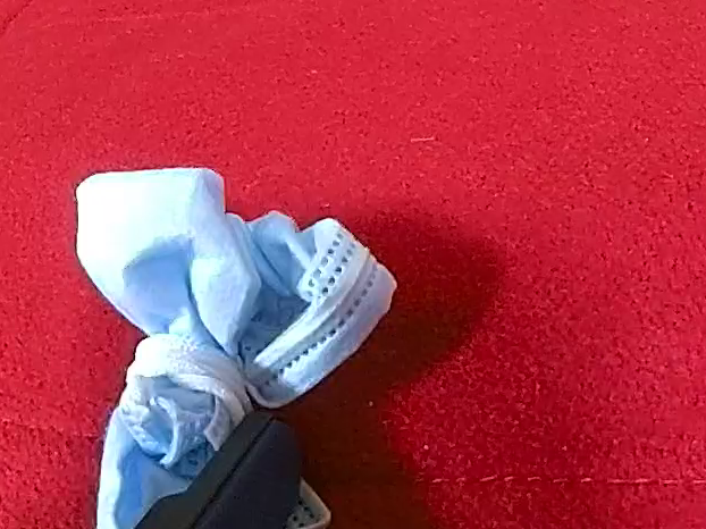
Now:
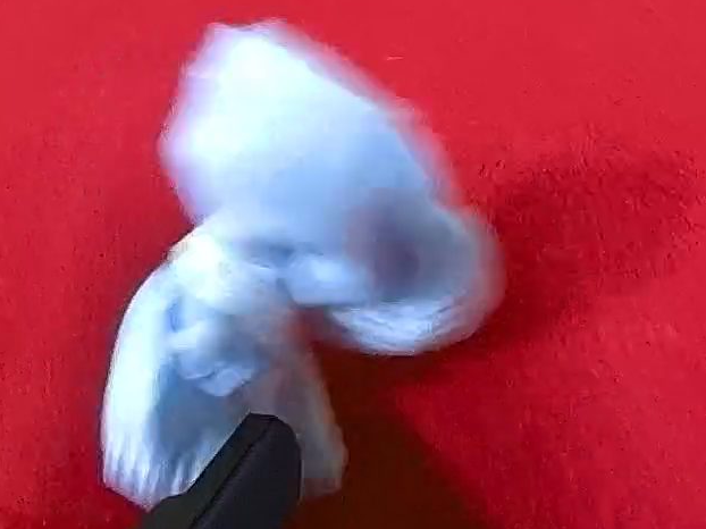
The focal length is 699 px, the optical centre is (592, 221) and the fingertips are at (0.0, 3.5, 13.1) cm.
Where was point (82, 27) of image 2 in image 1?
[81, 87]
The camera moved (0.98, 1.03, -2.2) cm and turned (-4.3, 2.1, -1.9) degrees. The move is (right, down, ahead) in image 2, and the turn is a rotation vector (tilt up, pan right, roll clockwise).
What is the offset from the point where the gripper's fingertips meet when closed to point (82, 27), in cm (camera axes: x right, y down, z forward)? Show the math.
Match in image 1: (81, 87)
Lens distortion: too large to triangulate
Depth by eye ~ 17.4 cm
Right of the camera ~ -16.4 cm
Down from the camera ~ -6.2 cm
From the fingertips = (right, down, depth) - fingertips = (-16.4, -6.2, 17.4) - (0.0, 3.5, 13.1) = (-16.4, -9.7, 4.3) cm
Between the fingers? no
